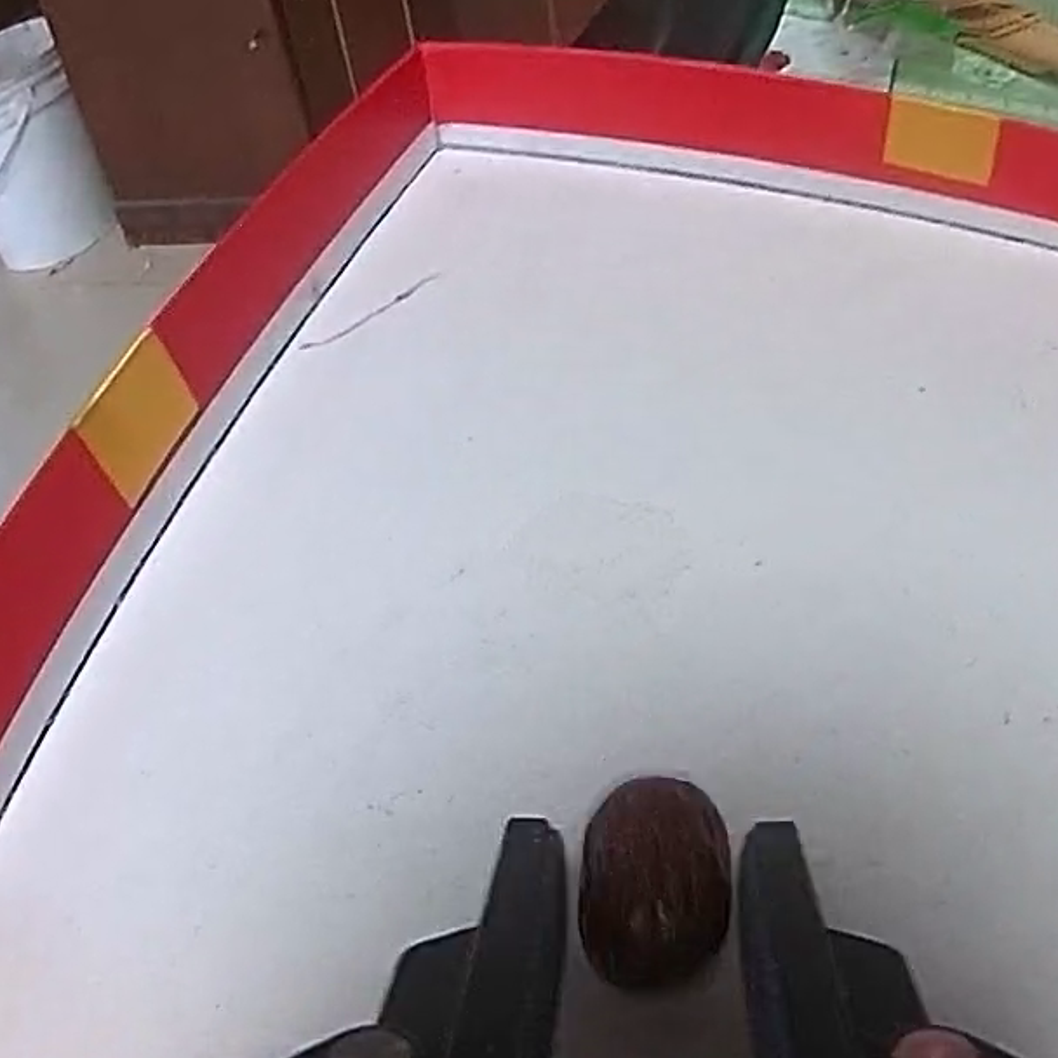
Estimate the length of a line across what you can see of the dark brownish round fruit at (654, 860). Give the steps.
True size ≈ 2.7 cm
Edges: (654, 778), (654, 989)
Apparent size = 989 - 778 = 211 px
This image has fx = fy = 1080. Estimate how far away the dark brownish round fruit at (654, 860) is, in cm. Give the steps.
Depth = focal length · true size / apparent size = 1080 · 2.7 / 211 = 13.8 cm
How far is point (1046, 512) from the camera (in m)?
0.178
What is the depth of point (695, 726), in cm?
15.4
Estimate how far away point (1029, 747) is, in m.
0.151
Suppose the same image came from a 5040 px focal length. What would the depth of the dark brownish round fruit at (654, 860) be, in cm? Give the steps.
Depth = focal length · true size / apparent size = 5040 · 2.7 / 211 = 64.5 cm
